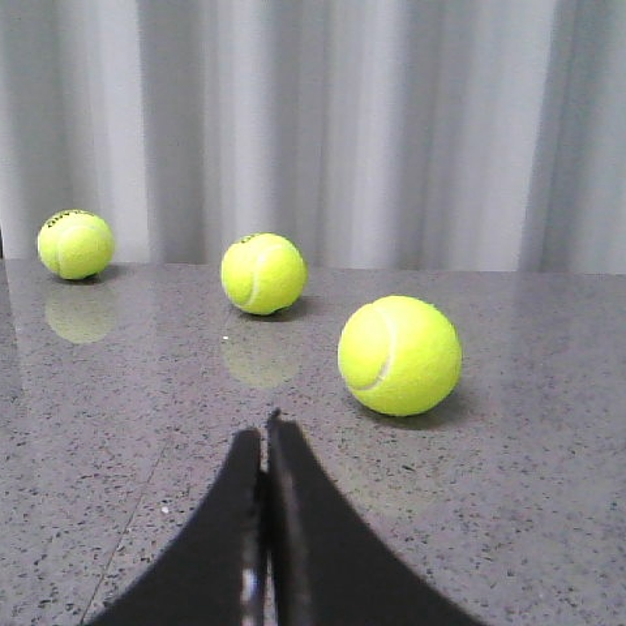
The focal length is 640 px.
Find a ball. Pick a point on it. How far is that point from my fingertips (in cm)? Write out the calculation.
Where the fingertips would meet: pixel (273, 474), depth ≈ 11.7 cm
Ball: pixel (398, 342), depth ≈ 33.4 cm
Forward = object depth - fingertip depth = 33.4 - 11.7 = 21.7 cm
Right of the fingertips ≈ 7.1 cm
Down from the fingertips ≈ -0.9 cm
Straight-line distance = sqrt(forward^2 + right^2 + down^2) = sqrt(21.7^2 + 7.1^2 + (-0.9)^2) = 22.8 cm
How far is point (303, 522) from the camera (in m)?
0.081
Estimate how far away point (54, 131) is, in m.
0.690
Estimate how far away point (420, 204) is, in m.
0.680
